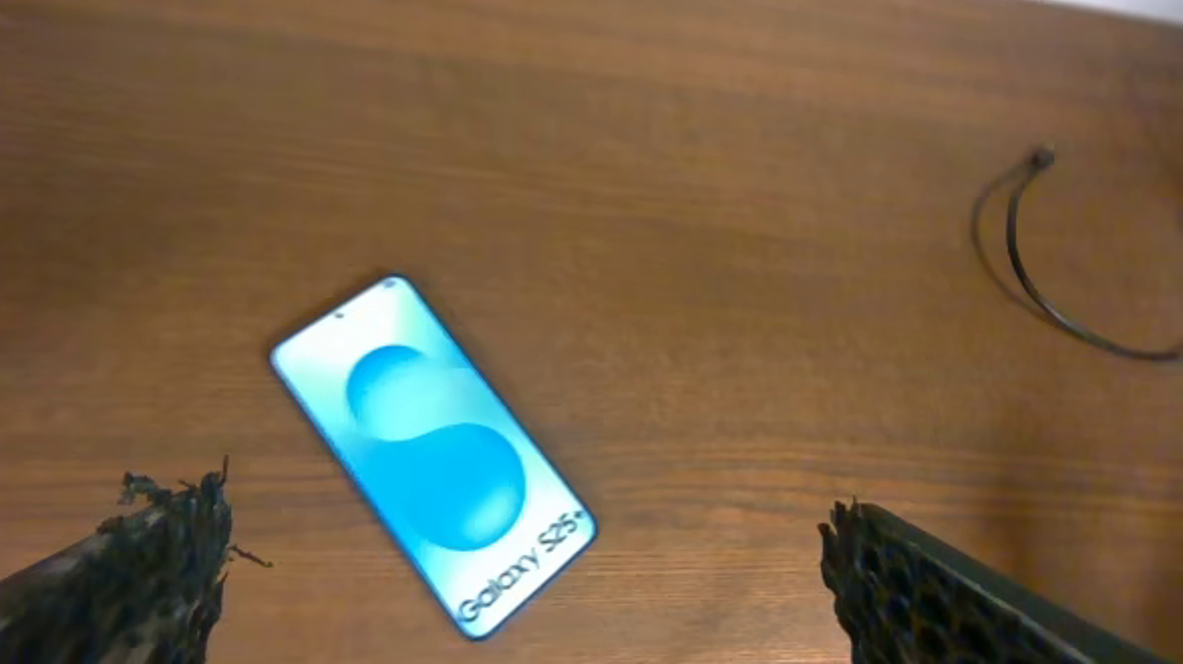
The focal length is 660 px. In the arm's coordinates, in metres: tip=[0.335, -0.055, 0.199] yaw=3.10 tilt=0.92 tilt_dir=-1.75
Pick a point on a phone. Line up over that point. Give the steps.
Phone: at (483, 514)
Where the gripper would land: (446, 585)
Error right in the image ≈ 0.015 m
Error up in the image ≈ 0.030 m
Image right, in the arm's axes = (cos(yaw), sin(yaw)) = (cos(3.10), sin(3.10)) = (-0.999, 0.042)
Image up, in the arm's axes = (-sin(yaw), cos(yaw)) = (-0.042, -0.999)
Move = error right × image right + error up × image up = 0.015 × (-0.999, 0.042) + 0.030 × (-0.042, -0.999) = (-0.016, -0.029) m
New position = tip + move = (0.335, -0.055) + (-0.016, -0.029) = (0.319, -0.084) m
Length of the move = √((-0.016)² + (-0.029)²) = 0.033 m
Lined up to begin with (within 0.02 m)? 0.033 ≥ 0.02, so no
